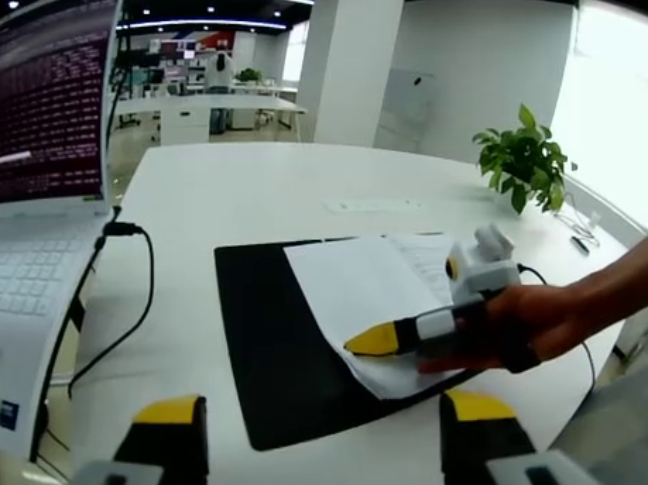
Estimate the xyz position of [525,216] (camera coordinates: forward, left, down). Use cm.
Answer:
(93.9, -76.3, -11.2)

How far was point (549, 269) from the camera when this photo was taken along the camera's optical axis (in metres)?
0.603

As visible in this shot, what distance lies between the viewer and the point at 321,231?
553 millimetres

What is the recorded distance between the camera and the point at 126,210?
516mm

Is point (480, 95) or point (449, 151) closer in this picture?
point (480, 95)

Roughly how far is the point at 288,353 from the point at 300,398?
2.29 inches

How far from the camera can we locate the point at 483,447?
62 mm

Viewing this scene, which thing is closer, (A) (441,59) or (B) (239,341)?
(B) (239,341)

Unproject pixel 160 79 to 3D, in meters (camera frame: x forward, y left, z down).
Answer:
(3.843, 2.677, -2.748)

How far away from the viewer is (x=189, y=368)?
266 mm

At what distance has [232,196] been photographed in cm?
62.9

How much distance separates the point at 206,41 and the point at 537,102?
7168mm

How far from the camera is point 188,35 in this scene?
216.67 inches

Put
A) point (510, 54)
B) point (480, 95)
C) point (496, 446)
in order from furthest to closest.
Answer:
1. point (480, 95)
2. point (510, 54)
3. point (496, 446)

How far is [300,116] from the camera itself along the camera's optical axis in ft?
10.168

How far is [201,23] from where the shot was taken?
17.161ft

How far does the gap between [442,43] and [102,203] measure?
12.226 ft

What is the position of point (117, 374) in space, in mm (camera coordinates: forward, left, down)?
(234, 217, 134)

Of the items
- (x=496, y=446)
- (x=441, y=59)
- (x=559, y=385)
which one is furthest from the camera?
(x=441, y=59)

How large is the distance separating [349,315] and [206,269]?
0.212 meters

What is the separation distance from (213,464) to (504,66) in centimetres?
329.2

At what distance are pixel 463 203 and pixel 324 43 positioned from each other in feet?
8.240
